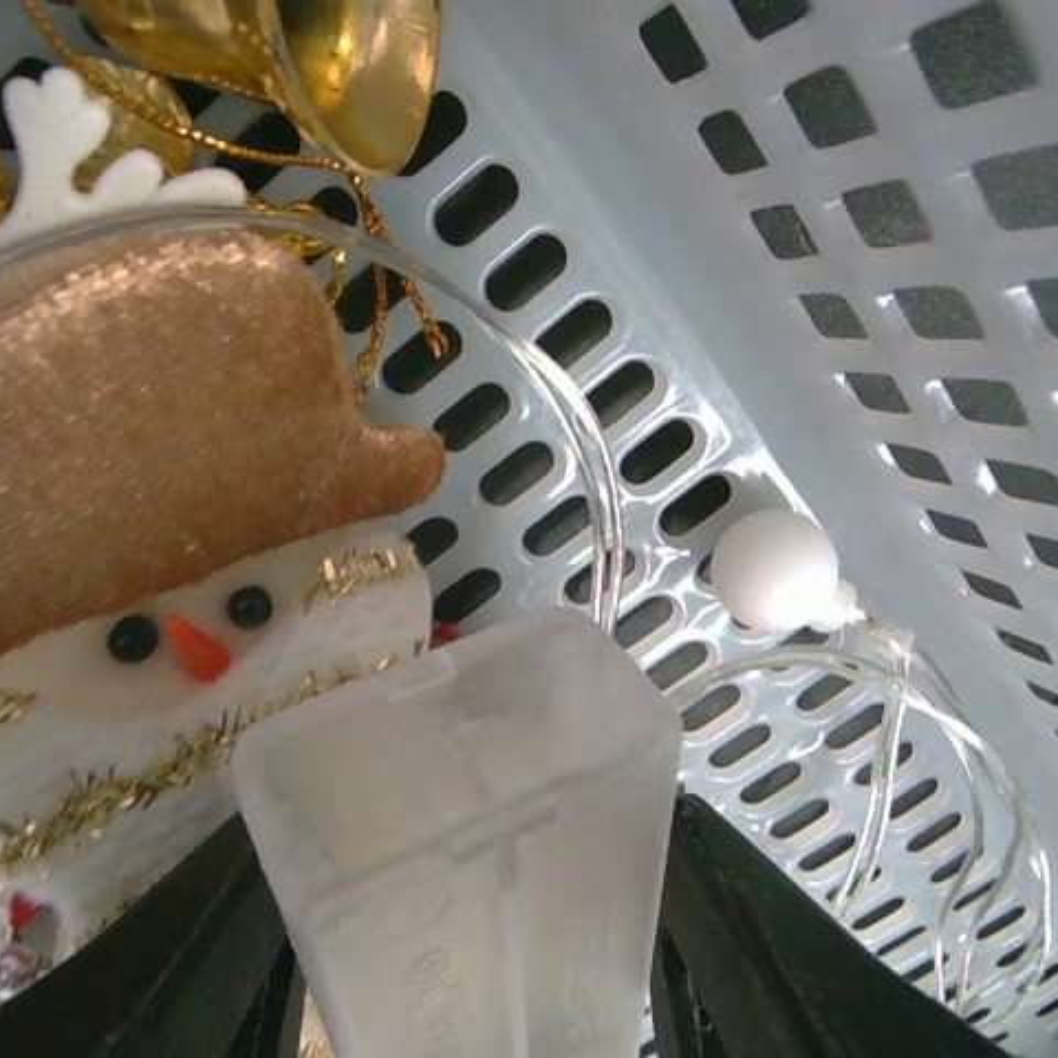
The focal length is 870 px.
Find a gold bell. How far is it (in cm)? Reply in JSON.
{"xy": [349, 56], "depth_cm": 7.8}
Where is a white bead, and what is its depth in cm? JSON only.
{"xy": [774, 569], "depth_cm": 10.8}
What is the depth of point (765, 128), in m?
0.076
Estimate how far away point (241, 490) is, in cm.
8.3
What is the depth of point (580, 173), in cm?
9.7
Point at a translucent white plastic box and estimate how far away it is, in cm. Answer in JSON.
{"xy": [459, 849], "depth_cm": 7.6}
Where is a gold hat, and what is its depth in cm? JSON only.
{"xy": [102, 474], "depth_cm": 7.5}
